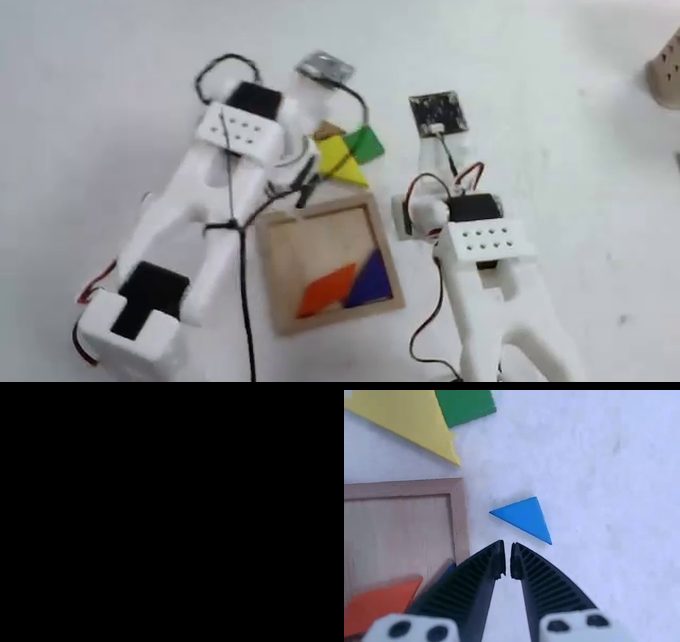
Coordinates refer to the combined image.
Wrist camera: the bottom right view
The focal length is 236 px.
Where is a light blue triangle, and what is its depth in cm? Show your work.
Position in the image: (525, 518)
Endpoints: (519, 529), (536, 497)
Size in pixels = √((536 - 519)² + (529 - 497)²) = 36 px
Actual size ≈ 2.5 cm
Distance from the camera = focal length · actual size / size in pixels = 236 · 2.5 / 36 = 16.4 cm
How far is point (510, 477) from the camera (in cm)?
16.7
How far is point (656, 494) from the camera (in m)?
0.167
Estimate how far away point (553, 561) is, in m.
0.169
